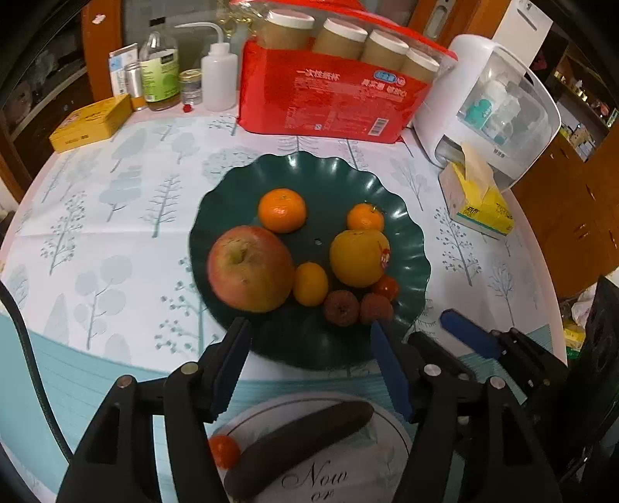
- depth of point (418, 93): 10.5 inches
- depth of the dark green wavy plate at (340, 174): 11.2 inches
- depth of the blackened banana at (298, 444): 5.3 inches
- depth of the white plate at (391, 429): 6.9 inches
